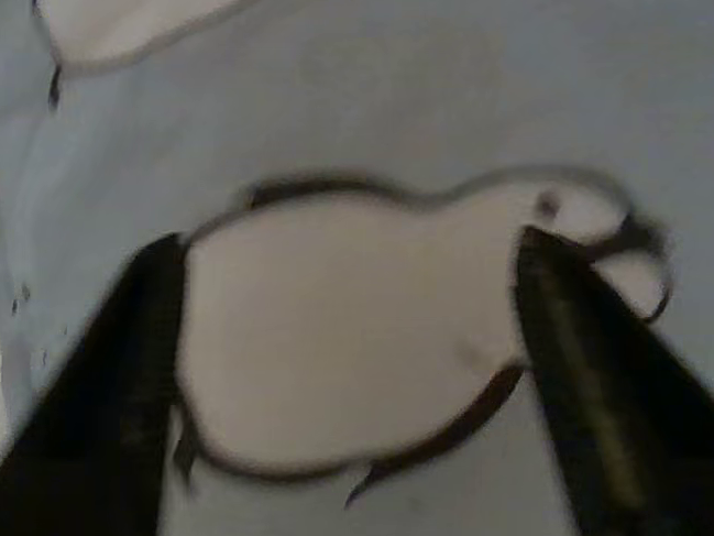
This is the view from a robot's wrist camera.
how far is the spot at x=353, y=358 from the spot at x=388, y=345 in real life
Tell me briefly.
The straight-line distance between the spot at x=388, y=345 and the spot at x=353, y=358 is 0.8 cm.

Measure the straight-line distance from the spot at x=267, y=33 to the spot at x=359, y=433. Tell me briefly.
The distance of the spot at x=267, y=33 from the spot at x=359, y=433 is about 10.0 cm.

how far the spot at x=273, y=37 from the spot at x=360, y=270
Tell me briefly.
The distance of the spot at x=273, y=37 from the spot at x=360, y=270 is about 6.4 cm.

Depth to the spot at x=604, y=2, please. Tell me briefly.
Measured from the camera, the spot at x=604, y=2 is 17.1 cm away.

